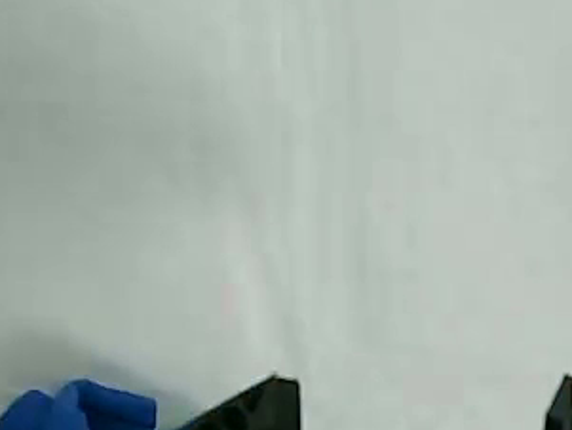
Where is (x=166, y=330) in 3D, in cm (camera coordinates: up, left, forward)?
(-2.8, 2.9, 20.9)

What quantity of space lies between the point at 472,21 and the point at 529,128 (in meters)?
0.026

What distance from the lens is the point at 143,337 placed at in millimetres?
210

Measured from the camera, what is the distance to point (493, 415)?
20.1 cm

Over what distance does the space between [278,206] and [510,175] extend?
53 mm

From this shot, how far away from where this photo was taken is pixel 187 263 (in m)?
0.206

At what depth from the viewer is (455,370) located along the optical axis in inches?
7.90

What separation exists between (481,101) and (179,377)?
97 millimetres

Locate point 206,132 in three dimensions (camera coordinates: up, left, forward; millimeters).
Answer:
(19, 18, 200)

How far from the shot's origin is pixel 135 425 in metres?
0.203

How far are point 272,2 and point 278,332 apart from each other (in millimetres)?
75

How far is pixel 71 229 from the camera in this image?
0.684ft

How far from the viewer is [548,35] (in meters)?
0.186

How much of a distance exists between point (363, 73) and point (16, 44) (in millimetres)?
79

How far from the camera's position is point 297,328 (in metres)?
0.204

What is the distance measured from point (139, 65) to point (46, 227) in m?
0.045

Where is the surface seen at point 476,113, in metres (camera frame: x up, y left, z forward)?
(0.023, -0.042, 0.191)

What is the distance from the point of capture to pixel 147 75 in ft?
0.656
